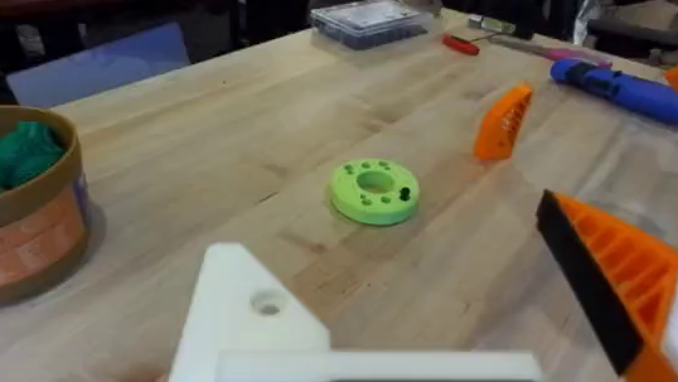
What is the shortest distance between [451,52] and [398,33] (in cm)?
10.3

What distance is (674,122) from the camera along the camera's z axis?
0.644m

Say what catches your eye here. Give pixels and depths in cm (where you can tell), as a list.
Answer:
- blue screwdriver [626,88]: 66.6 cm
- bucket [14,242]: 30.2 cm
- bare white holder [247,324]

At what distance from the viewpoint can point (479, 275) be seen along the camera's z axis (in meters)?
0.397

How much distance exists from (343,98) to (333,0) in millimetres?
1656

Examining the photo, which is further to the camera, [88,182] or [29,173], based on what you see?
[88,182]

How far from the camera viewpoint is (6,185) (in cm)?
33.6

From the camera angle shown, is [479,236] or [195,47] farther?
[195,47]

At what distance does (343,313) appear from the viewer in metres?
0.353

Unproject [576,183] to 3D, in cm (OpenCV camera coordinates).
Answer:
(26.6, -0.8, 52.1)

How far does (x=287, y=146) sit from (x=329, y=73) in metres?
0.218

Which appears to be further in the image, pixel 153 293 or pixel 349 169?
pixel 349 169

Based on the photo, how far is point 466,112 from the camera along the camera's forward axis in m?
0.638

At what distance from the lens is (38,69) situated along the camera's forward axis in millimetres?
1318

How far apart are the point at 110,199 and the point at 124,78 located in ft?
4.136

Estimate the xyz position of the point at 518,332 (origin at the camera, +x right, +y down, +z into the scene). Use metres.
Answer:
(0.137, 0.107, 0.354)

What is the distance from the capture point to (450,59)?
786mm

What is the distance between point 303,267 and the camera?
0.386 meters
